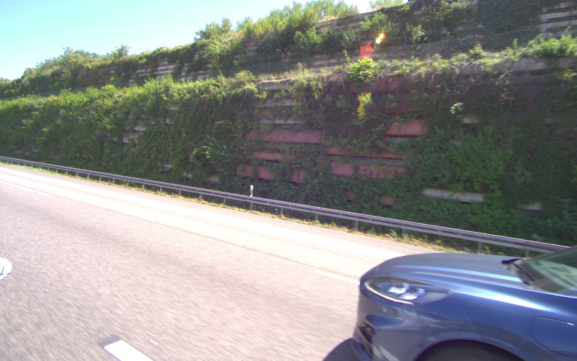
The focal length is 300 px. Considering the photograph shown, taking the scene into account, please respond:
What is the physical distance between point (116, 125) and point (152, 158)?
8014 millimetres

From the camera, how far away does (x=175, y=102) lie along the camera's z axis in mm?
25674

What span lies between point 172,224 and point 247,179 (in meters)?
11.0

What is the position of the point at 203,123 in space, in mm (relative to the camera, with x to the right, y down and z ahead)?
(-6817, -4939, 23390)

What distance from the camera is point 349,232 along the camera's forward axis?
500 inches

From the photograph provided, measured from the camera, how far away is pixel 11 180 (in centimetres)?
1632

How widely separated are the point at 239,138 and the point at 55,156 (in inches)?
1104

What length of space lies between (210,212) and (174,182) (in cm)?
1129

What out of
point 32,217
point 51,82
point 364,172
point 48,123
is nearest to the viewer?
point 32,217

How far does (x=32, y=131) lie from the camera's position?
132ft

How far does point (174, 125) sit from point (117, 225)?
19.3 meters

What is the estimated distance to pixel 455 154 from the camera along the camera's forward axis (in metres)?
13.8

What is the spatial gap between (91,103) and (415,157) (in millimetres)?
35897

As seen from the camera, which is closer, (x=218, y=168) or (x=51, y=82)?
(x=218, y=168)

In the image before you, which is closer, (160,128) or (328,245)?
(328,245)

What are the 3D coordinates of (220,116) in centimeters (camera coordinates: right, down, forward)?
(-527, -530, 2262)

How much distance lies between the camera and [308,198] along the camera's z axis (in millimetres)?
17275

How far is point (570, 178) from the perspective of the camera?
1183cm

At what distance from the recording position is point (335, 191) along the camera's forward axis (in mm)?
16680

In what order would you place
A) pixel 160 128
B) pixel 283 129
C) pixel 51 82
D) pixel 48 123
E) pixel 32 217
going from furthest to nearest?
pixel 51 82 > pixel 48 123 > pixel 160 128 > pixel 283 129 > pixel 32 217

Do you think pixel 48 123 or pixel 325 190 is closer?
pixel 325 190

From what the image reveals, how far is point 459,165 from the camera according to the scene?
13788mm

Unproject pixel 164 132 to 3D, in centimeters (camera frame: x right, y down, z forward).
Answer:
(-1080, -465, 2560)
